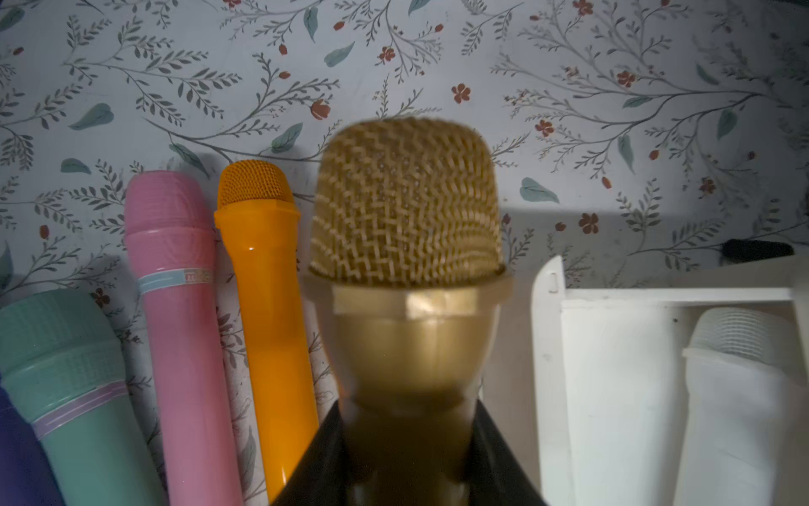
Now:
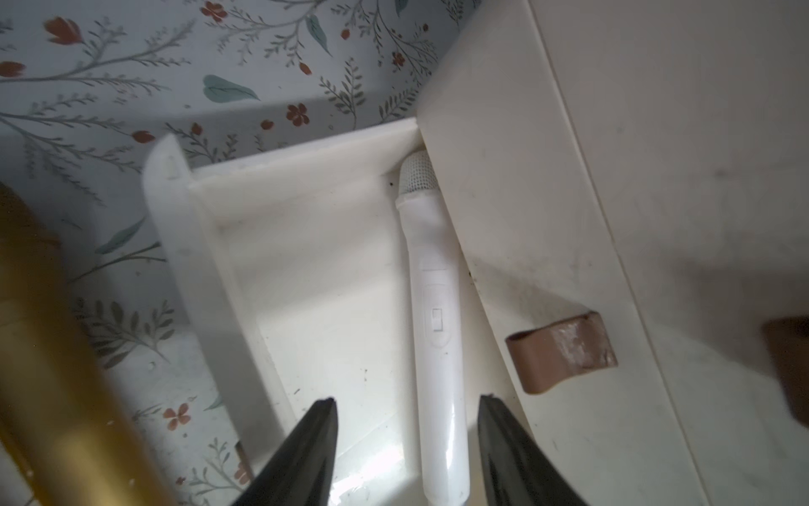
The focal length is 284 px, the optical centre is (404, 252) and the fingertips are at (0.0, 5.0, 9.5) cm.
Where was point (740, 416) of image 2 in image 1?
out of view
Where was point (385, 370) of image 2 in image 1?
out of view
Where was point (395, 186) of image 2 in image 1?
[682, 325]
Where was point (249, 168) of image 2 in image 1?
[610, 300]
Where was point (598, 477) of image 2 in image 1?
out of view
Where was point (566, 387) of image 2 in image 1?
out of view
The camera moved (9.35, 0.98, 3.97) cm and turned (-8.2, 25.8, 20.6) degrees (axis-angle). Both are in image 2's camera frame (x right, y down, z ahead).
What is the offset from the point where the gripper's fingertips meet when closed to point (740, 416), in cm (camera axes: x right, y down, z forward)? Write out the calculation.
Match in image 1: out of view, so can't triangulate
Depth by eye ~ 7.8 cm
Right of the camera ~ 9.3 cm
Down from the camera ~ 4.2 cm
From the fingertips = (right, down, depth) - fingertips = (9.3, 4.2, 7.8) - (0.0, 5.0, 9.5) = (9.3, -0.8, -1.7) cm
Between the fingers? no
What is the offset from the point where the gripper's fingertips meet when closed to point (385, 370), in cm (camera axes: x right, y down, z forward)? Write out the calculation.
Match in image 1: out of view, so can't triangulate
Depth by eye ~ 21.0 cm
Right of the camera ~ -1.4 cm
Down from the camera ~ 8.1 cm
From the fingertips = (right, down, depth) - fingertips = (-1.4, 8.1, 21.0) - (0.0, 5.0, 9.5) = (-1.4, 3.1, 11.5) cm
Between the fingers? no
